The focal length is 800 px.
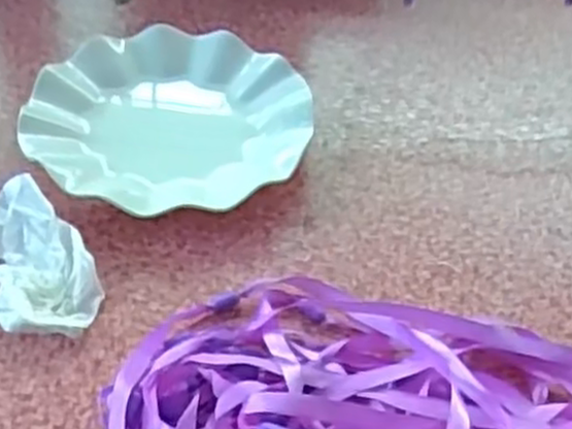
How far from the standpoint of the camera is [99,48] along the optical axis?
22.24 inches

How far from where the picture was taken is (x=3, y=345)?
0.41 metres

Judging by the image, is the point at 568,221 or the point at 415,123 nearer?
the point at 568,221

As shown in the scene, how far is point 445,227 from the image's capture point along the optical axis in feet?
1.64

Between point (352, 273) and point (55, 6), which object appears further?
point (55, 6)

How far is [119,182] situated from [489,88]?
0.29 metres

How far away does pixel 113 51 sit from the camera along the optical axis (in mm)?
565

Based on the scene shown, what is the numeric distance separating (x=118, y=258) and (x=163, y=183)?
0.184ft

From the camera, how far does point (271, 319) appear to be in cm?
41.4

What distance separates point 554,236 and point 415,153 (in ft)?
0.35

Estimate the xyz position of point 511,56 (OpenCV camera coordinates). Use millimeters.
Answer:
(181, -127, 639)

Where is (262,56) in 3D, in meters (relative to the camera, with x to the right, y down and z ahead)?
(-0.017, -0.113, 0.571)

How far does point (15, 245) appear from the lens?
443 millimetres

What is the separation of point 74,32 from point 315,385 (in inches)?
14.35

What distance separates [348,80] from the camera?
1.976ft

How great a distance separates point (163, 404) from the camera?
14.84 inches

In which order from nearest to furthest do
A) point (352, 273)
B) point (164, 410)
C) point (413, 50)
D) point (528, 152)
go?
point (164, 410) → point (352, 273) → point (528, 152) → point (413, 50)

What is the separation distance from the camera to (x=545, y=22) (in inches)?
26.76

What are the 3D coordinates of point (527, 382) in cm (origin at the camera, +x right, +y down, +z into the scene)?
(12.8, 8.9, 42.3)

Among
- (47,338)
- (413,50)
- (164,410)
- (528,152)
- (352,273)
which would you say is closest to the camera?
(164,410)

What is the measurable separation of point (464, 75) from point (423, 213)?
15.9 cm

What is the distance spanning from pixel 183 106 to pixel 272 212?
0.10 m

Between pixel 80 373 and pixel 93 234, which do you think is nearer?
pixel 80 373
